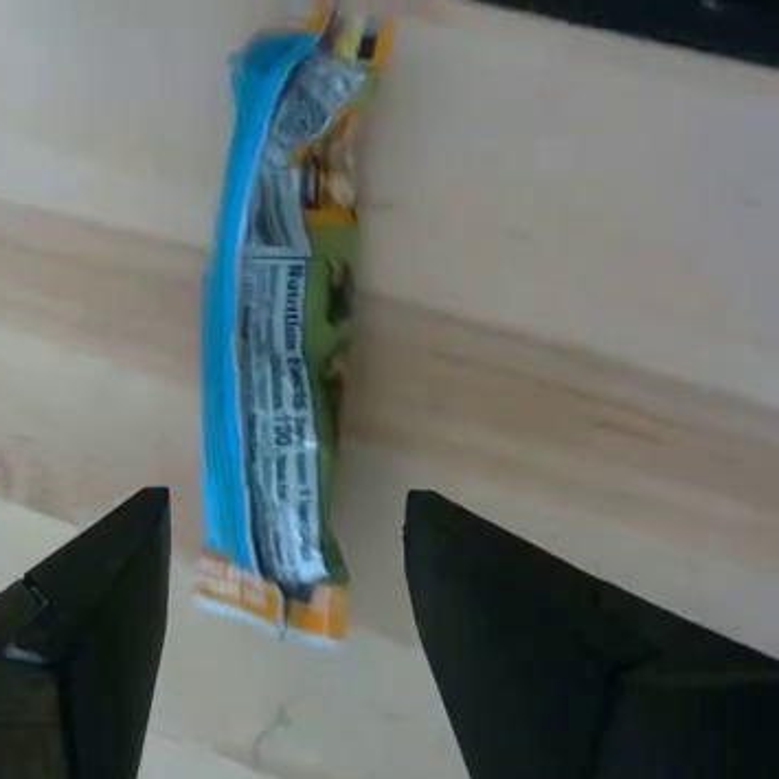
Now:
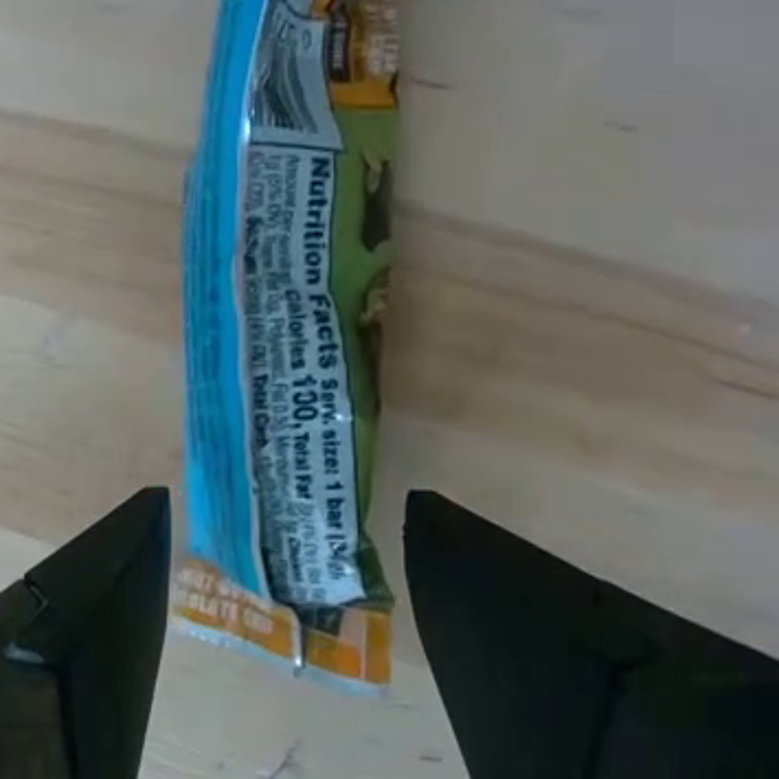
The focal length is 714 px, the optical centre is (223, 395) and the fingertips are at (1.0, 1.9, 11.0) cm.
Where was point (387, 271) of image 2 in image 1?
[347, 340]
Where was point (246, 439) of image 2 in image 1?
[242, 458]
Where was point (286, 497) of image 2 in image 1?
[270, 500]
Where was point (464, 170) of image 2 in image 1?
[407, 265]
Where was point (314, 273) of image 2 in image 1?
[291, 343]
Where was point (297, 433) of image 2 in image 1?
[277, 454]
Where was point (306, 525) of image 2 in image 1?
[284, 521]
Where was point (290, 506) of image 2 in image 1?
[273, 507]
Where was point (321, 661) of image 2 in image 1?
[298, 625]
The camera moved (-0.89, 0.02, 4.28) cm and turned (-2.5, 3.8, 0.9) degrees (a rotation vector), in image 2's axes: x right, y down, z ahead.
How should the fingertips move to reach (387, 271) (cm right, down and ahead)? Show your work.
In image 1: (347, 340)
Lens distortion: small
Corrected for the turn = (347, 340) rotated by (2.5, -3.8, -0.9) degrees = (298, 308)
Parallax in x = 298 - 387 = -89 px
Pixels from centre = 298 - 223 = 75 px
Depth = (focal length · move right - pixels from centre · move ahead) / parallax = (714 · (-0.89) - 75 · 4.28) / (-89) = (-635.46 - 321) / (-89) = -956.46 / (-89) = 10.7 cm
Right of the camera = (x - centre x) · depth / focal length = (387 - 223) · 10.7 / 714 = 2.5 cm
Down from the camera = (y - centre y) · depth / focal length = (271 - 395) · 10.7 / 714 = -1.9 cm
From the fingertips = (right, down, depth) - fingertips = (2.5, -1.9, 10.7) - (1.0, 1.9, 11.0) = (1.5, -3.8, -0.3) cm
Is that point where the fingertips would close? no
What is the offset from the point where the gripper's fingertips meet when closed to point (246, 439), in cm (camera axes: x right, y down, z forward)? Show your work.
In image 1: (242, 458)
Lens distortion: small
Corrected for the turn = (242, 458) rotated by (2.5, -3.8, -0.9) degrees = (195, 427)
Parallax in x = 195 - 246 = -51 px
Pixels from centre = 195 - 223 = -28 px
Depth = (focal length · move right - pixels from centre · move ahead) / parallax = (714 · (-0.89) - (-28) · 4.28) / (-51) = (-635.46 - (-119.84)) / (-51) = -515.62 / (-51) = 10.1 cm
Right of the camera = (x - centre x) · depth / focal length = (246 - 223) · 10.1 / 714 = 0.3 cm
Down from the camera = (y - centre y) · depth / focal length = (439 - 395) · 10.1 / 714 = 0.6 cm
From the fingertips = (right, down, depth) - fingertips = (0.3, 0.6, 10.1) - (1.0, 1.9, 11.0) = (-0.7, -1.3, -0.9) cm
Is that point where the fingertips would close? maybe
